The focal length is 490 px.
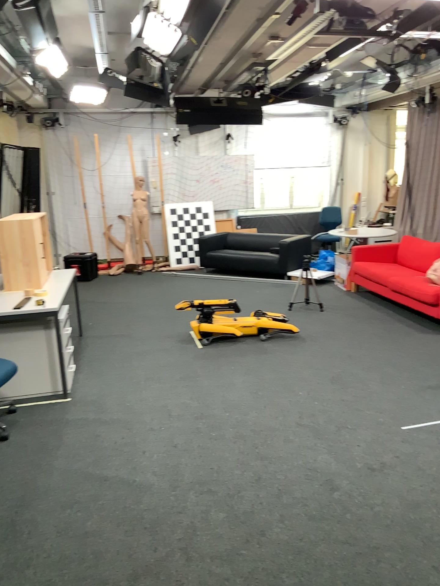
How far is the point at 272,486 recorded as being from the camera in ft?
8.57

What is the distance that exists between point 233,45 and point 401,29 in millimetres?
1582

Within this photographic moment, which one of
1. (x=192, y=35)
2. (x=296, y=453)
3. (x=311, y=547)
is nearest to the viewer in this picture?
(x=311, y=547)

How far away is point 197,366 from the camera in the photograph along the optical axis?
14.1 feet

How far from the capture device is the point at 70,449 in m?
3.02

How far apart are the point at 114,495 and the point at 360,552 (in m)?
1.24

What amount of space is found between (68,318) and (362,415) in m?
2.83

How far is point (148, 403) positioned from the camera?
142 inches

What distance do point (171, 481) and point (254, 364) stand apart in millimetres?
1782

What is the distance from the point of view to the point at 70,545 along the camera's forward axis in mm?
2235

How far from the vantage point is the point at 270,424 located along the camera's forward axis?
10.7 feet

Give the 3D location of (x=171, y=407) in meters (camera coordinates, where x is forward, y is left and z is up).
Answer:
(3.53, 0.35, -0.83)

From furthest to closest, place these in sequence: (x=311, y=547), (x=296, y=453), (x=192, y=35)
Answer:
(x=192, y=35), (x=296, y=453), (x=311, y=547)

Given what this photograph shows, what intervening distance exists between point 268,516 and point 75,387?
6.93ft

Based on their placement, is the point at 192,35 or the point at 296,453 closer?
the point at 296,453

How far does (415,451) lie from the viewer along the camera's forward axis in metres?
2.91

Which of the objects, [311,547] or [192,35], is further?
[192,35]

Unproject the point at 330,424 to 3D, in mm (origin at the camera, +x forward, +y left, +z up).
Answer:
(3238, -727, -864)

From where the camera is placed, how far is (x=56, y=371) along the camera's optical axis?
3.76m

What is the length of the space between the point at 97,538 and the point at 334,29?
396cm

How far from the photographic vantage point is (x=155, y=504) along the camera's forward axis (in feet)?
8.17

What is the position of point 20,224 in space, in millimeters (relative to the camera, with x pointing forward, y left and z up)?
(4095, 1677, 577)
